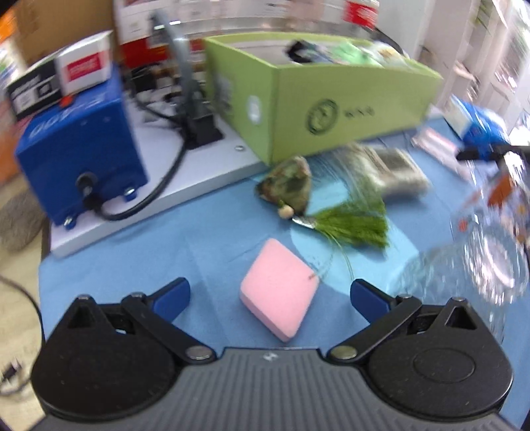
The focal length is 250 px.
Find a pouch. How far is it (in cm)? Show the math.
Pixel: (289, 189)
Edge pixels: (277, 205), (299, 156)
Apparent span = √((299 - 277)² + (205 - 156)²) = 54 px
Actual span ≈ 4.1 cm
Depth = focal length × actual span / apparent span = 250 × 4.1 / 54 = 19.0 cm
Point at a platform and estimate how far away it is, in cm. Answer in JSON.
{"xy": [159, 202], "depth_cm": 18.1}
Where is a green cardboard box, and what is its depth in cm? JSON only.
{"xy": [348, 99], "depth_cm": 19.5}
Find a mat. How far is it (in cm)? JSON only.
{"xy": [132, 255], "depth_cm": 16.1}
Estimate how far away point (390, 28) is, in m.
0.379
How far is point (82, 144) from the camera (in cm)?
12.8
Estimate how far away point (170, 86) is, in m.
0.319
